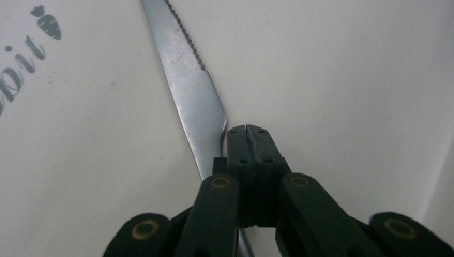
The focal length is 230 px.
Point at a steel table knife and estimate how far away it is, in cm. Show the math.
Pixel: (186, 80)
Endpoints: (172, 89), (209, 77)
Size in pixels = sqrt((209 - 172)**2 + (89 - 77)**2) = 39 px
True size ~ 2.0 cm
Depth = focal length * true size / size in pixels = 230 * 2.0 / 39 = 11.8 cm
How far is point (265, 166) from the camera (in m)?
0.073
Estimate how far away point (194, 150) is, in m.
0.110
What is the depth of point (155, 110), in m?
0.113
